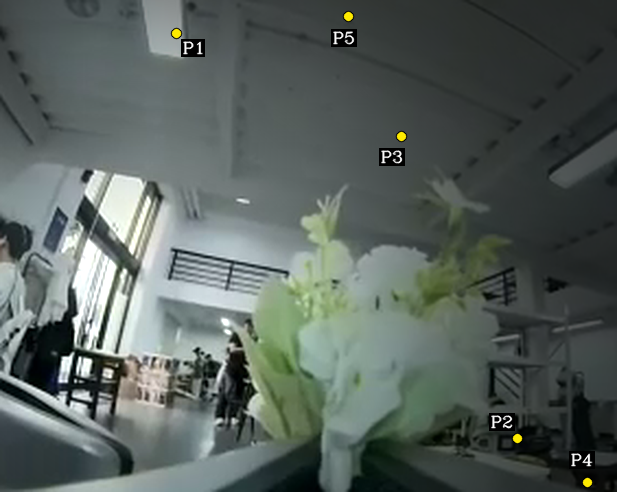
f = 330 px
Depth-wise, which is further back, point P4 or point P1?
point P4

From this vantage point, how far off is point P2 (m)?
about 2.30 metres

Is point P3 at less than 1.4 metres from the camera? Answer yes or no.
no

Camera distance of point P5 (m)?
about 1.63 metres

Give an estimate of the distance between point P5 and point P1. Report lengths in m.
about 0.91 metres

